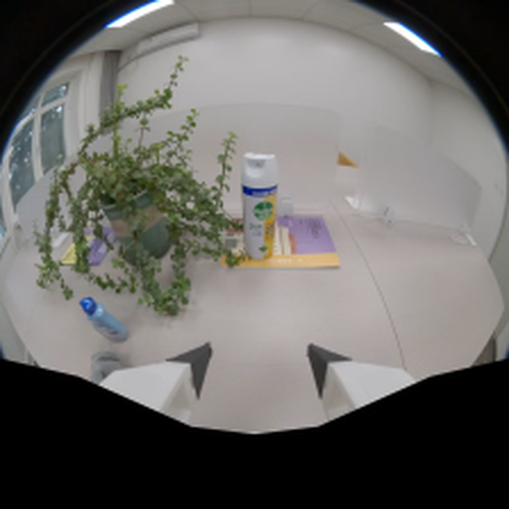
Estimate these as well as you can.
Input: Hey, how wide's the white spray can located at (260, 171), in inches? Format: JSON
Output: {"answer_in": 2.2}
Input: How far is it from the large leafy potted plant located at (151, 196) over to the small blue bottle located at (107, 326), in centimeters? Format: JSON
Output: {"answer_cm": 25.3}
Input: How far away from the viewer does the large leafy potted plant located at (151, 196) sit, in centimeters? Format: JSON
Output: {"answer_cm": 33.9}
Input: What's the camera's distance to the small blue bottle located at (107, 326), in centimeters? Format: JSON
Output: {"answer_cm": 24.0}
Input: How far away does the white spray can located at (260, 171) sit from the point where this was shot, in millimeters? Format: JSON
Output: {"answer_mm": 298}
